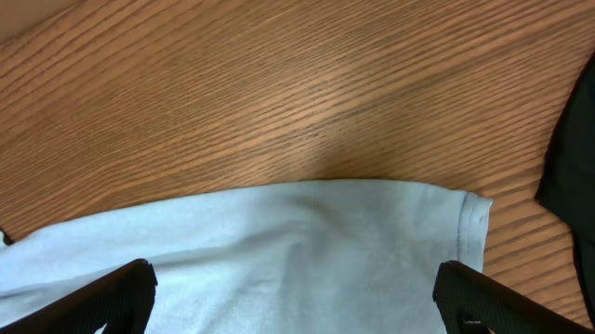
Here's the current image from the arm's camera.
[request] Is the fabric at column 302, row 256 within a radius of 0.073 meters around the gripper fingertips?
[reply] no
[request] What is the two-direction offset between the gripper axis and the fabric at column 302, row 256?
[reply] right 0.005 meters, down 0.084 meters
